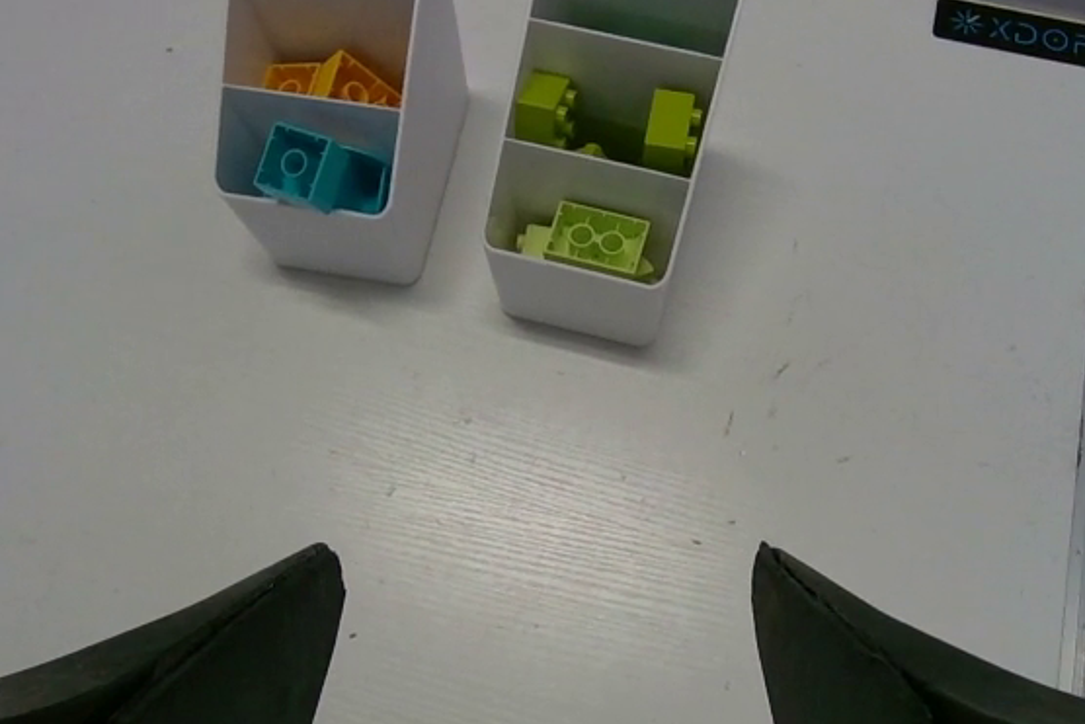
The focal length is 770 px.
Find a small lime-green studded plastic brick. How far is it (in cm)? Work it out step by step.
Position in the image: (670, 145)
Edge pixels: (667, 170), (680, 93)
Apparent size = sqrt((680 - 667)**2 + (170 - 93)**2) = 78 px
True size ~ 3.6 cm
Depth = focal length * true size / apparent size = 770 * 3.6 / 78 = 35.5 cm
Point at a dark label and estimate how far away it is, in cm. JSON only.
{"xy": [1035, 41], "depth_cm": 48.5}
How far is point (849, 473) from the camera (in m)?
0.41
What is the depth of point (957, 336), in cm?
43.2
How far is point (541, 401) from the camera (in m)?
0.42
